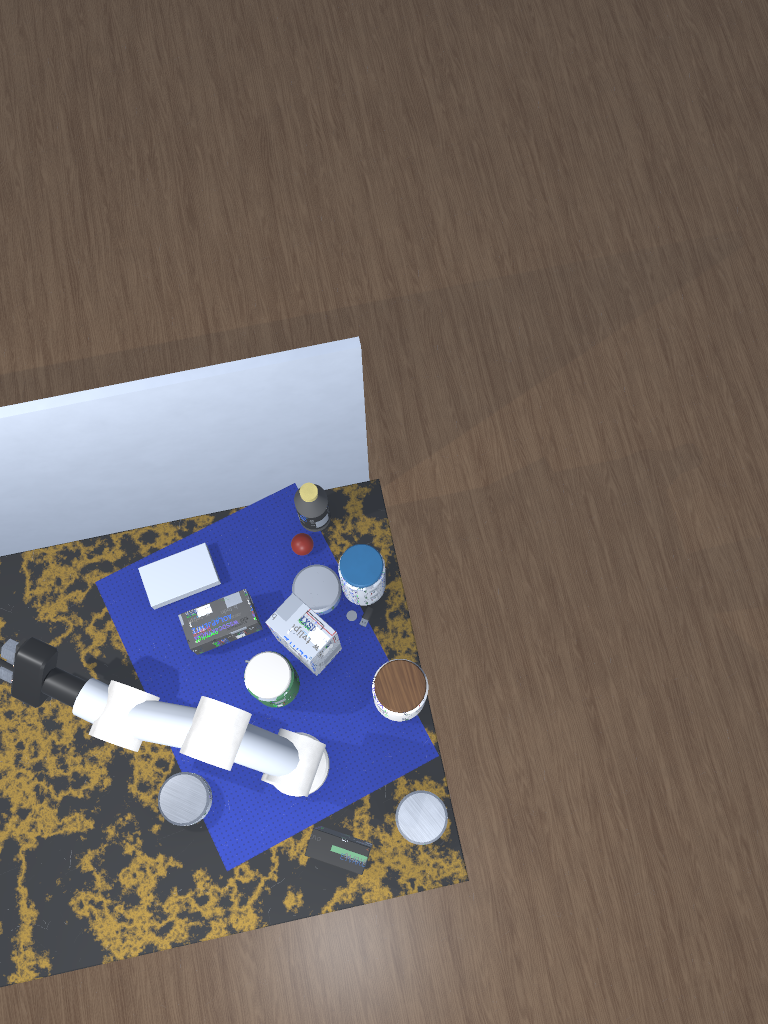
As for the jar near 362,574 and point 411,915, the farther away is point 411,915.
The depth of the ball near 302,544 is 1.8 m.
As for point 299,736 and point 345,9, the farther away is point 345,9.
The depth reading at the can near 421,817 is 1.7 m.
